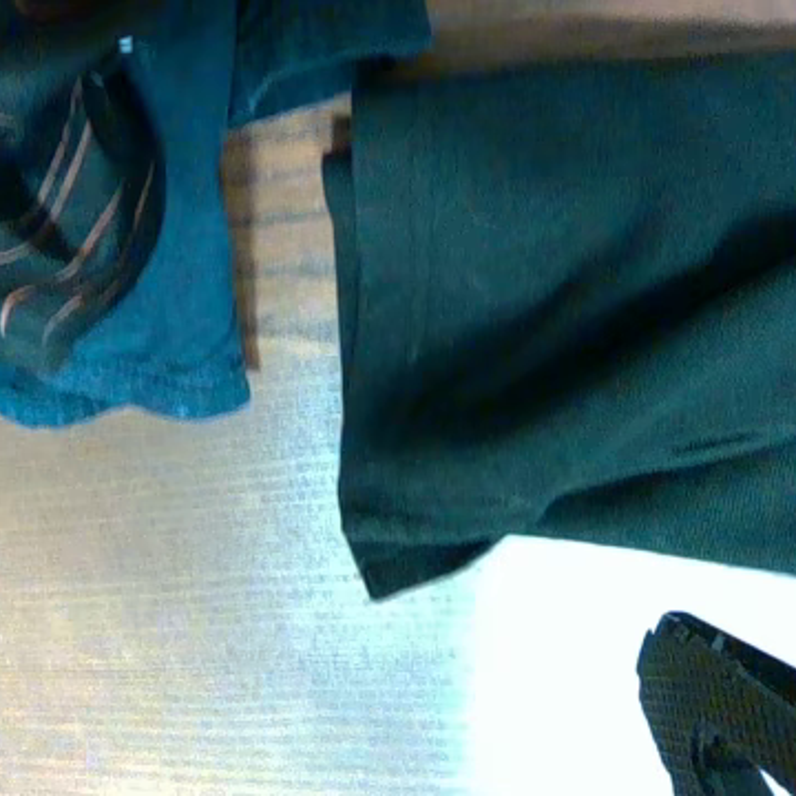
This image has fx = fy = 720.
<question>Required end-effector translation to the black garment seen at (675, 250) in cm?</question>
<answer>Right 9.4 centimetres / up 2.6 centimetres / forward 10.8 centimetres</answer>
